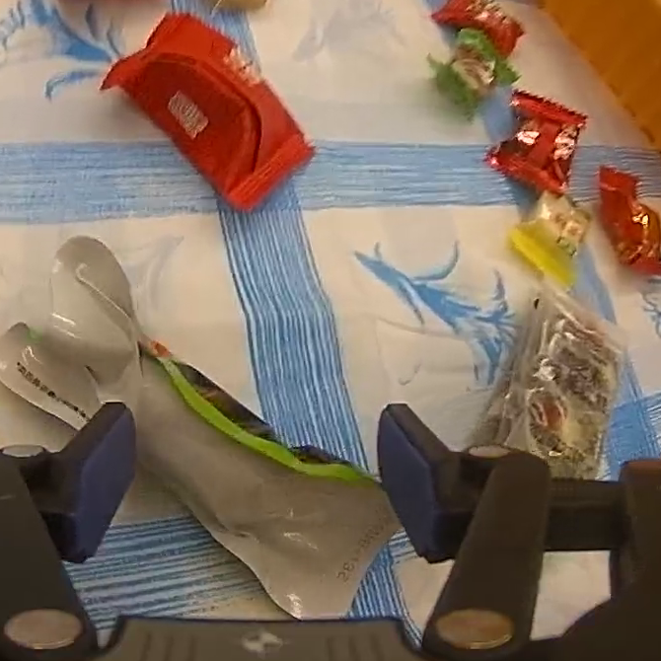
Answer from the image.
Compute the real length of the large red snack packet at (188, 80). 59 mm
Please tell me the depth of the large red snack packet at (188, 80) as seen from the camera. 213 mm
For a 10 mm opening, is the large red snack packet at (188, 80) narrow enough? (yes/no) no
